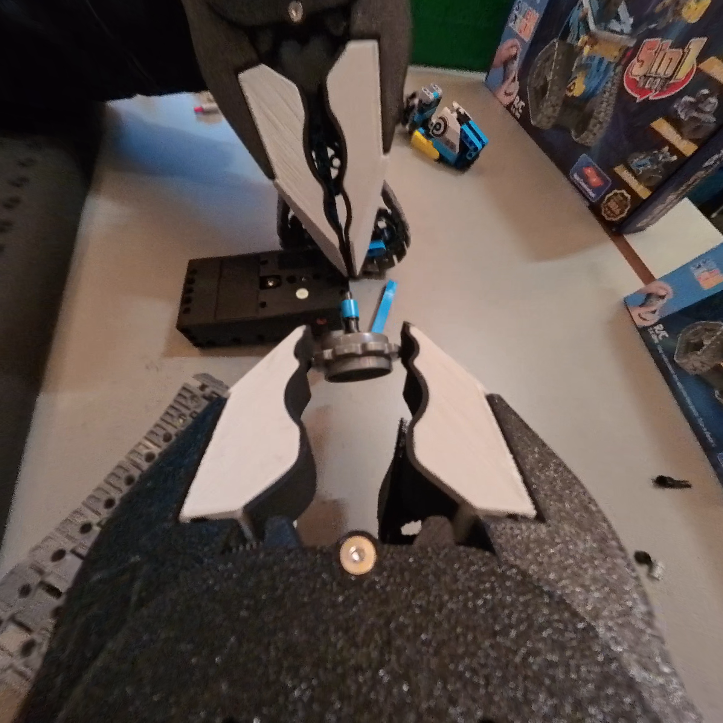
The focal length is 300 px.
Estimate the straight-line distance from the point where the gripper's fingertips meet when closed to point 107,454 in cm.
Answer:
15.4

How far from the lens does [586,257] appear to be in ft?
1.031

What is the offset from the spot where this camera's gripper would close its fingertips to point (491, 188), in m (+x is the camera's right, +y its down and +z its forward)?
(0.148, -0.179, 0.189)

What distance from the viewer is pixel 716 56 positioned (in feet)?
0.776

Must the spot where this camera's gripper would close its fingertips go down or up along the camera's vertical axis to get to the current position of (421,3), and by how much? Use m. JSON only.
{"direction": "up", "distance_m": 0.441}

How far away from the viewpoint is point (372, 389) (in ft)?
0.687

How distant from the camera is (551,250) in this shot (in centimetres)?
31.0

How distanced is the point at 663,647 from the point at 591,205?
404 millimetres

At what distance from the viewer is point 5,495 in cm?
14.6

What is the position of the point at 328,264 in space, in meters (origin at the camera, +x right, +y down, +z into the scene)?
(-0.021, -0.063, 0.199)

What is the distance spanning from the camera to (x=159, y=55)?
0.649 ft

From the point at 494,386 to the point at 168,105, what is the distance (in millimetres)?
417

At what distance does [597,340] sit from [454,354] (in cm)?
13.9

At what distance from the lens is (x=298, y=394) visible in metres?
0.102

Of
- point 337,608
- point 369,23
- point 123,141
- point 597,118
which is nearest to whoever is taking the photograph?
point 337,608

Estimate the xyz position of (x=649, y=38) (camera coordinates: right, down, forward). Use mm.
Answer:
(257, -288, 270)

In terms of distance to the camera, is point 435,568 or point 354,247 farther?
point 354,247

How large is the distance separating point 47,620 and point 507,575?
0.176 meters

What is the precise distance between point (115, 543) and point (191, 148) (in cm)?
35.0

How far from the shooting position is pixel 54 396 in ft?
0.571

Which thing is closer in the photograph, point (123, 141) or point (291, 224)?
point (291, 224)

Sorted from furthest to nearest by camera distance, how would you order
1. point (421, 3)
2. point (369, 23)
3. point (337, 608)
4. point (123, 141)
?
1. point (421, 3)
2. point (123, 141)
3. point (369, 23)
4. point (337, 608)

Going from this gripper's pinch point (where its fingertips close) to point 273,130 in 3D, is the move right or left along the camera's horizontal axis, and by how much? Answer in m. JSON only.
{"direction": "left", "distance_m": 0.040}

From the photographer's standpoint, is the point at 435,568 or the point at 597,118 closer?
the point at 435,568

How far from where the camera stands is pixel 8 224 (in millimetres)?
195

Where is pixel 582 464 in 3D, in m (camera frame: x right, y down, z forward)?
(0.153, 0.071, 0.211)

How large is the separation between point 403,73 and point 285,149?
0.061m
